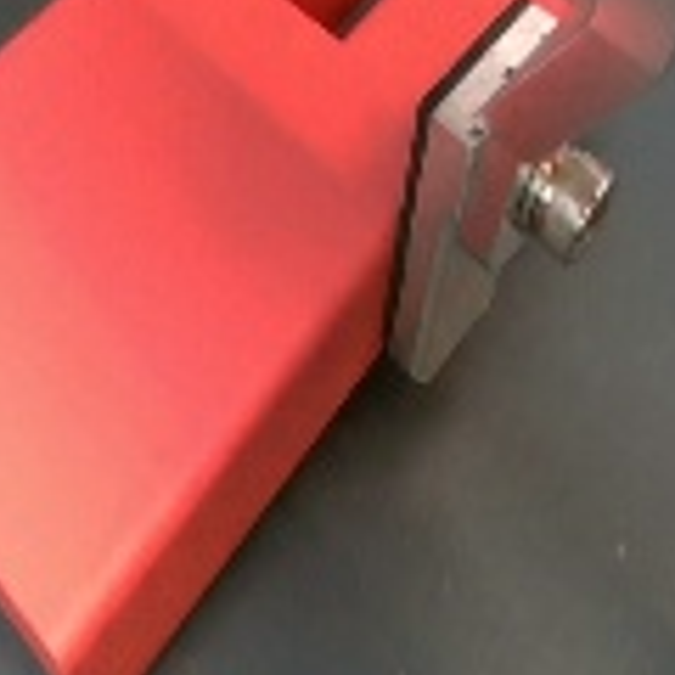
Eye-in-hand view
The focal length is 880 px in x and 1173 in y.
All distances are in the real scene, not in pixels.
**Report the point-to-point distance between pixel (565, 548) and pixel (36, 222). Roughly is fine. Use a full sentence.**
The actual distance between pixel (565, 548) and pixel (36, 222) is close to 86 mm.

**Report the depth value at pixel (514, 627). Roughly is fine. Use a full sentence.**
Pixel (514, 627) has a depth from the camera of 128 mm.

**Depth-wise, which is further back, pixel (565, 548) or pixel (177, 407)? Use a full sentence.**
Depth comparison of pixel (565, 548) and pixel (177, 407): the farther is pixel (565, 548).

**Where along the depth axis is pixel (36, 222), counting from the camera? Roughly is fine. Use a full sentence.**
The distance from the camera to pixel (36, 222) is 125 mm.

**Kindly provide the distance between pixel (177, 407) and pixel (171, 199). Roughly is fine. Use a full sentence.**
The segment joining pixel (177, 407) and pixel (171, 199) has a length of 26 mm.

